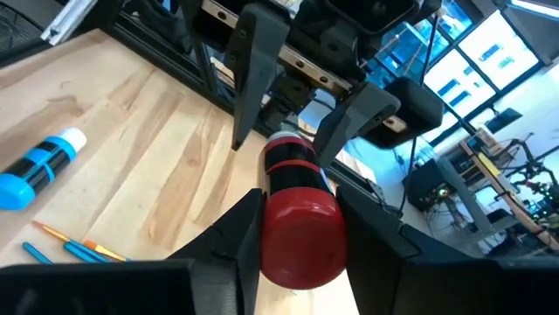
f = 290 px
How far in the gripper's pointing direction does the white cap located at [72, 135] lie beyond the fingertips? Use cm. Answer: 20 cm
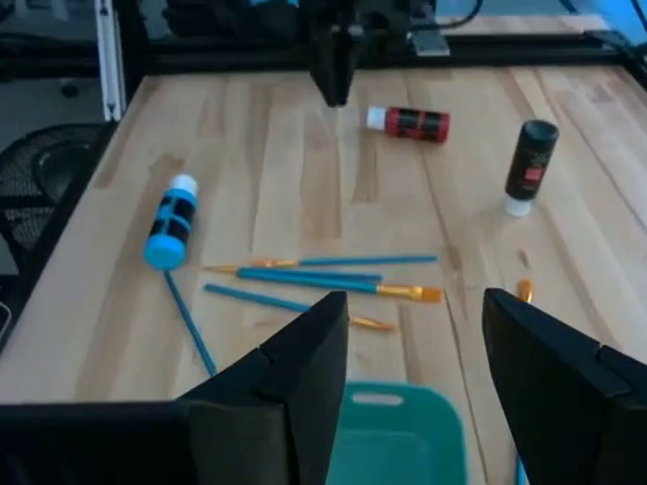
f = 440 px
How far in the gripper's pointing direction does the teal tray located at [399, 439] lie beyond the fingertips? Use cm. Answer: 14 cm
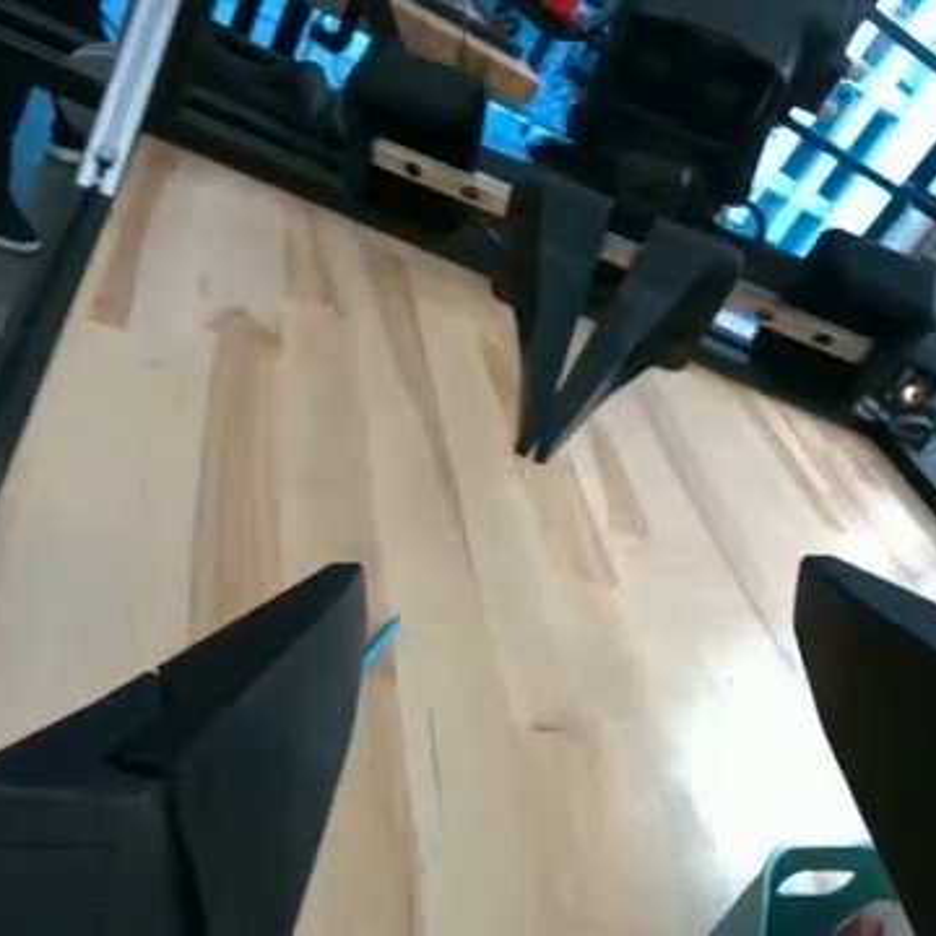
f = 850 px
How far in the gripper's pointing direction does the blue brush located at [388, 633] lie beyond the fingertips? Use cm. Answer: 18 cm
